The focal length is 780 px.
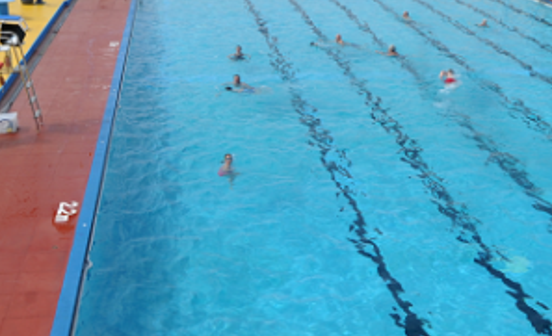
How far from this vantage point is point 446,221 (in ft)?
33.9

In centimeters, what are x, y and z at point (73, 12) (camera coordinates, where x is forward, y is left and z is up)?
(2221, 568, 442)

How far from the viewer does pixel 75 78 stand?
1536 centimetres

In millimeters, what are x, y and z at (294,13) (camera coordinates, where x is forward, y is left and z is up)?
(22700, -553, 4554)

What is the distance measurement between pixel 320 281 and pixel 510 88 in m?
8.78

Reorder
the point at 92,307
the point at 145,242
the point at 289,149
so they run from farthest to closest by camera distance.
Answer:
the point at 289,149, the point at 145,242, the point at 92,307

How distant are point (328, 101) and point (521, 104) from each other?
3831 millimetres

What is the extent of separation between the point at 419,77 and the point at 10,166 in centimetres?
901

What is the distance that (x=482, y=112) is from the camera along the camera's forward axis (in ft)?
47.6

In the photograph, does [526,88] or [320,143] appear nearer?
[320,143]

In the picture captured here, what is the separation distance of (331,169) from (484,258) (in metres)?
3.27

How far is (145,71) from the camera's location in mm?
16845

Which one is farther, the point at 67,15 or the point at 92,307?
the point at 67,15

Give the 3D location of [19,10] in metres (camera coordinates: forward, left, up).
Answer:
(21.61, 6.96, 4.33)

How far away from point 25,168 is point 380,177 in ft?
16.6

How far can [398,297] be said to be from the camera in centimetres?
867

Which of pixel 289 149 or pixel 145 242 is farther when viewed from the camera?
pixel 289 149

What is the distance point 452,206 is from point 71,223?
5033mm

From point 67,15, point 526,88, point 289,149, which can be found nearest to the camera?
point 289,149

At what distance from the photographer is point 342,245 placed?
9803 millimetres

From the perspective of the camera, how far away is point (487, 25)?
21.6m

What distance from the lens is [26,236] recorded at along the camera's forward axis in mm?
9003

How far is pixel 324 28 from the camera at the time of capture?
68.6 feet
